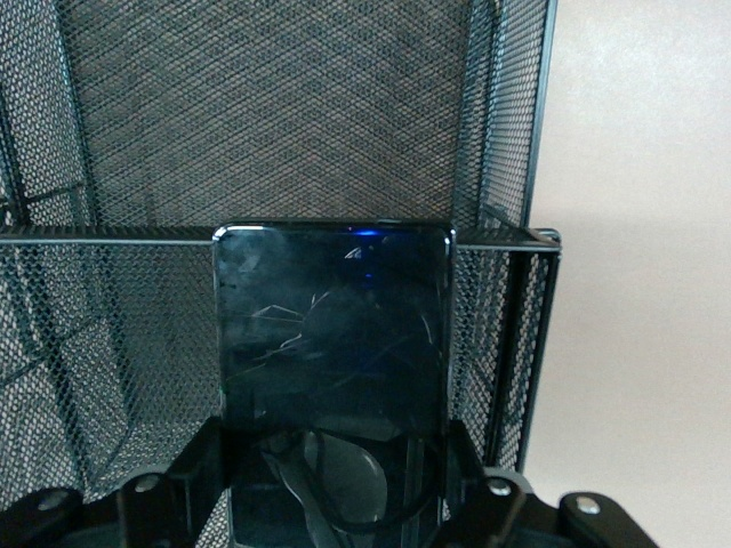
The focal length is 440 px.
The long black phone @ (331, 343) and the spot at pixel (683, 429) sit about 0.379 m from each other.
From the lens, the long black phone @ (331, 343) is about 0.136 m away.
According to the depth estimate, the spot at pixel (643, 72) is 0.278 m from the camera.
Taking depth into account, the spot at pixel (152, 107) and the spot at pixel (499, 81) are 0.205 m apart.
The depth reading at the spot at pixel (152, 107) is 0.270 m.
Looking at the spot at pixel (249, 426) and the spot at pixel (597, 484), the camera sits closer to the spot at pixel (249, 426).
